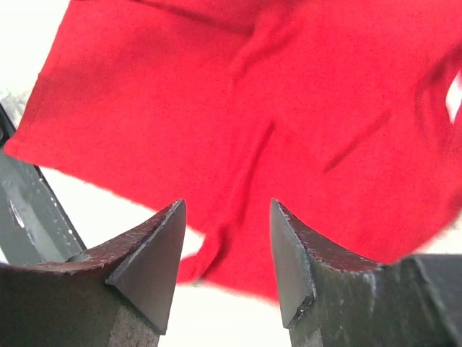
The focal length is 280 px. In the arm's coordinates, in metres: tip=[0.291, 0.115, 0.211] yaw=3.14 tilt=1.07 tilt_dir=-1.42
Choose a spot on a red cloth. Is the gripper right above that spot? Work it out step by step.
Red cloth: pixel (227, 106)
Spot straight below the gripper: (277, 215)
Offset right in the image ≈ -0.063 m
Offset up in the image ≈ 0.142 m
Image right, in the arm's axes = (cos(yaw), sin(yaw)) = (cos(3.14), sin(3.14)) = (-1.000, 0.002)
Image up, in the arm's axes = (-sin(yaw), cos(yaw)) = (-0.002, -1.000)
Move = offset right × image right + offset up × image up = -0.063 × (-1.000, 0.002) + 0.142 × (-0.002, -1.000) = (0.063, -0.142) m
Goal = tip + move = (0.291, 0.115) + (0.063, -0.142) = (0.354, -0.027) m
Distance to move = √(0.063² + (-0.142)²) = 0.155 m
Lined up (within 0.02 m)? 0.155 ≥ 0.02, so no
